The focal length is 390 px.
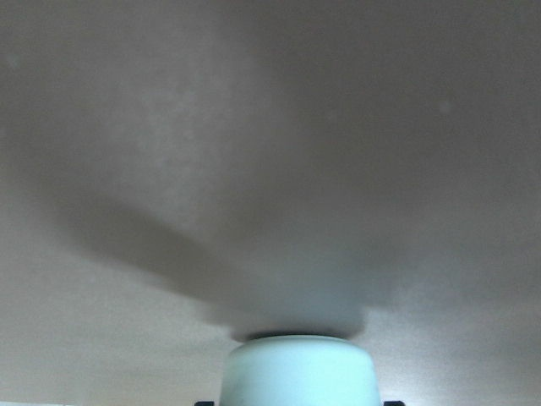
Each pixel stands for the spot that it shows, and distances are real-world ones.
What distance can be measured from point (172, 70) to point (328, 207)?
0.034 m

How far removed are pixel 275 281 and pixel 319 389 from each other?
1.92 inches

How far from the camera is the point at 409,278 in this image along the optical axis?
0.092 m

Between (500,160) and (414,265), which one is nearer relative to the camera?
(500,160)

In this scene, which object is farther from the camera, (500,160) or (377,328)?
(377,328)

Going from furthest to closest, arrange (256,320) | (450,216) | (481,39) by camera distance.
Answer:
1. (256,320)
2. (450,216)
3. (481,39)

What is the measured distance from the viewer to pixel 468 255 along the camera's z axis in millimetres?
80

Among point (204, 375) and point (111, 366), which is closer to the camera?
point (111, 366)

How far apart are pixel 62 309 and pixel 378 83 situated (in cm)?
11.8

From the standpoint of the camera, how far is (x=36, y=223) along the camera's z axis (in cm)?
7.0

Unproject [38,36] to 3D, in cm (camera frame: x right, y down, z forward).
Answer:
(-2.1, -1.6, 3.6)

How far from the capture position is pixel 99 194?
60 mm

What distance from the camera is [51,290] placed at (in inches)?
4.07

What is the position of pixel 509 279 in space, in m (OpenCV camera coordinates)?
(0.056, 0.017, 0.092)

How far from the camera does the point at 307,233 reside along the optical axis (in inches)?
2.83

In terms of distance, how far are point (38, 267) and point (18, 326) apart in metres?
0.071

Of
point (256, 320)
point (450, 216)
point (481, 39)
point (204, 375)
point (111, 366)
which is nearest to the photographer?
point (481, 39)

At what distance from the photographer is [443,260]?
83 millimetres

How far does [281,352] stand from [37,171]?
99mm

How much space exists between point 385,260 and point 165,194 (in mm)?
48

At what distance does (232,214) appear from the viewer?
6.6 centimetres

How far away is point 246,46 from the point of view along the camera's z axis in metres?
0.037

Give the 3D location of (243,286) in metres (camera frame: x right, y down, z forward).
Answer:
(-0.007, 0.020, 0.098)
